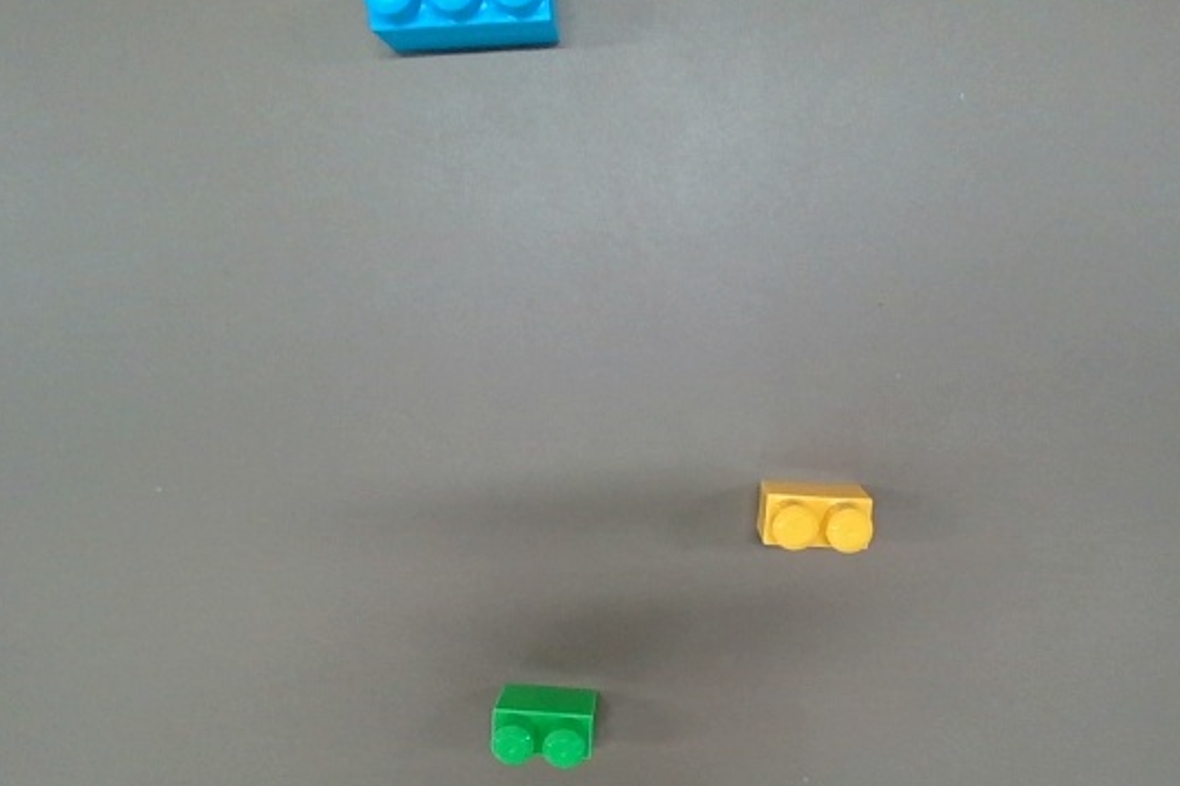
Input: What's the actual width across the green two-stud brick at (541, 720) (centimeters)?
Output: 4.4
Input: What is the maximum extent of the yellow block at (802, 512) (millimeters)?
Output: 63
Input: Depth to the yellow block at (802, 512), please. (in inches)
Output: 19.3
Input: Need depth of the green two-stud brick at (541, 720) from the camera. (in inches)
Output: 20.9
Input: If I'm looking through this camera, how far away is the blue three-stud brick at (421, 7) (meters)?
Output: 0.434
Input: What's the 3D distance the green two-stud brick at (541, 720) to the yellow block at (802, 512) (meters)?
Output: 0.205
